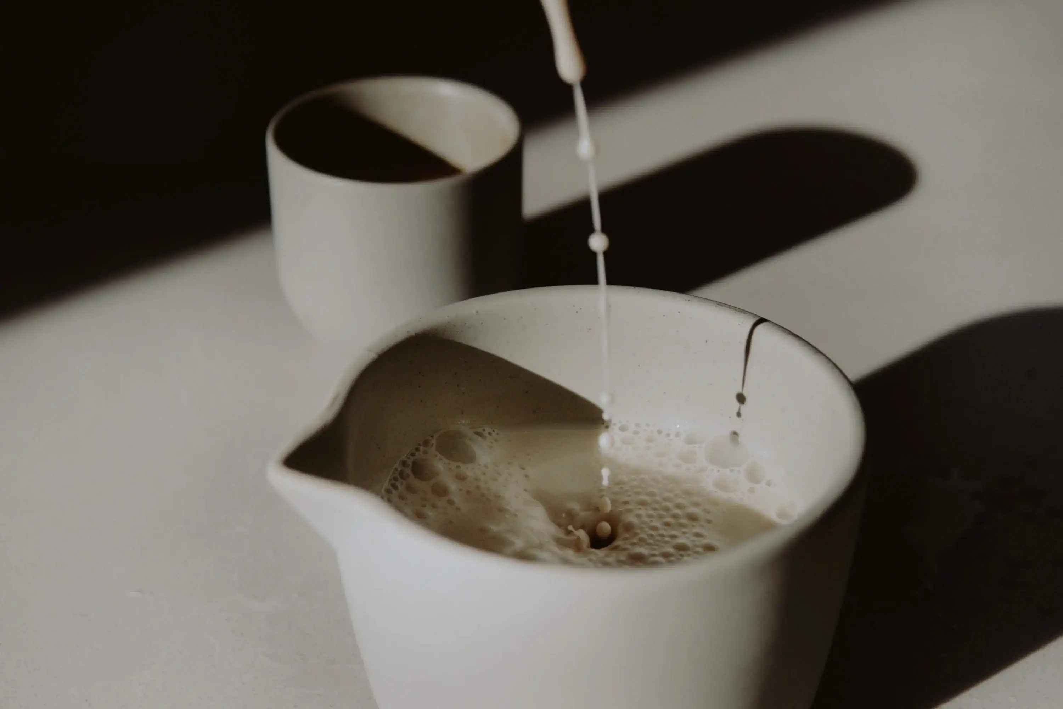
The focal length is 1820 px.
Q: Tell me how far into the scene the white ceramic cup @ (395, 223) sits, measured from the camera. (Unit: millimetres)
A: About 527 millimetres from the camera.
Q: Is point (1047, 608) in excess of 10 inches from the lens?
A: yes
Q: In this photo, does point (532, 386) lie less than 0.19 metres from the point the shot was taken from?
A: no
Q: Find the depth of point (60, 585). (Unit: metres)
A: The camera is 0.493 metres from point (60, 585).
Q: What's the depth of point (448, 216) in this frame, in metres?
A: 0.528 metres.
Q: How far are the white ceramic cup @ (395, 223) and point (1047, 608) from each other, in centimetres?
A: Close to 21.0 centimetres.
